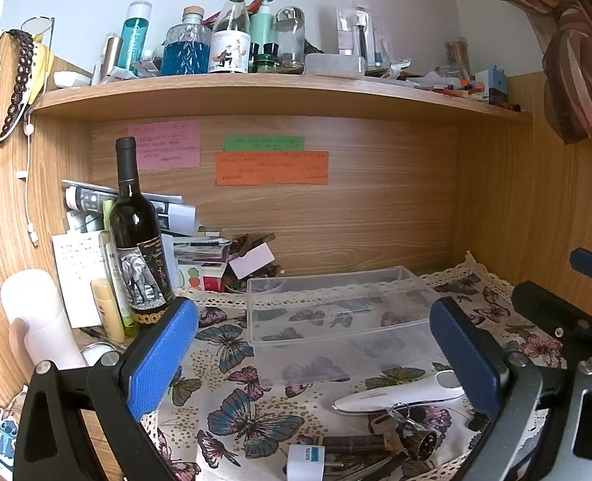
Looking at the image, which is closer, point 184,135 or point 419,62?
point 184,135

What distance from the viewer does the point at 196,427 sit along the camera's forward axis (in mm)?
219

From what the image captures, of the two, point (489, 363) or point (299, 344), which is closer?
point (489, 363)

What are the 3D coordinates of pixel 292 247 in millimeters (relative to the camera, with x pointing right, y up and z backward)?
(-7, -13, -541)

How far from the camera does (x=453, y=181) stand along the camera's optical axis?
1.826 feet

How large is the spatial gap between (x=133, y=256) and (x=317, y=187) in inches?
13.47

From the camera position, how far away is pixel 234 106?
37.0cm

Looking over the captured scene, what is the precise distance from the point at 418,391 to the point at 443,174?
0.48 meters

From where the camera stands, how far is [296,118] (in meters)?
0.47

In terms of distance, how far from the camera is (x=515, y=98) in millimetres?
339

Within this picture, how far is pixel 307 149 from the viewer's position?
1.607 ft

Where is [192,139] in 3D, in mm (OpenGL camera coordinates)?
(-186, 175, -448)

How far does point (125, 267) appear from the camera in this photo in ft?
0.99

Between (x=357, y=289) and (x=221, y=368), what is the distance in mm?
241

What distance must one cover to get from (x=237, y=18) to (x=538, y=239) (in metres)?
0.57

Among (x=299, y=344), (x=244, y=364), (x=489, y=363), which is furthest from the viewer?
(x=244, y=364)

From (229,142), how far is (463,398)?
0.52m

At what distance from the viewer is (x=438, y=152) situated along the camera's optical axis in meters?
0.53

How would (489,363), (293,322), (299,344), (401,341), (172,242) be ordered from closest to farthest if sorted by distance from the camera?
(489,363), (299,344), (401,341), (172,242), (293,322)

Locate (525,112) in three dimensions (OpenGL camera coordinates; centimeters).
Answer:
(38.3, 20.8, -31.4)

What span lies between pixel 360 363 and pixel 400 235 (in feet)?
1.14

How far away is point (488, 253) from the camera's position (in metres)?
0.47

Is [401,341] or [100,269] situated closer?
[401,341]
